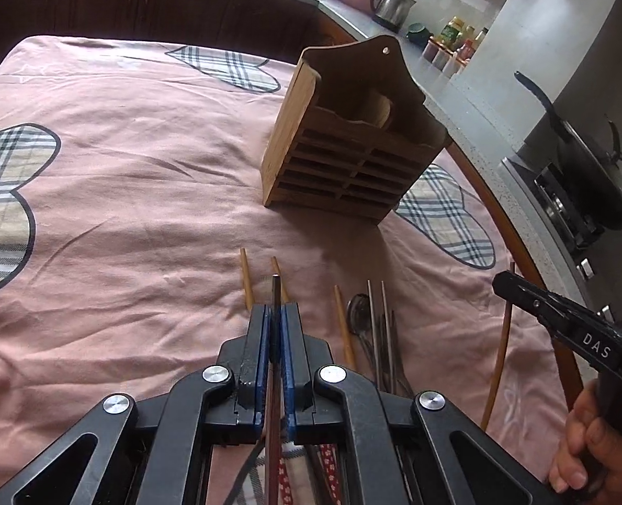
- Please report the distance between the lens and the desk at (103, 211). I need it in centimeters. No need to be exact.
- It's about 22cm away.
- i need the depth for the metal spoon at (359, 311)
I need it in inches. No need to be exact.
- I'd say 11in.
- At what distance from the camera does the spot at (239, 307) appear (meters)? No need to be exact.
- I'd say 0.24m.
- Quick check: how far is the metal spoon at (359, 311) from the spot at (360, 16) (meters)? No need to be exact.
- 1.39m
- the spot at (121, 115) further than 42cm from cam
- Nope
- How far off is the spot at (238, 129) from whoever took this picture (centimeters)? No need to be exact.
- About 36cm from the camera.
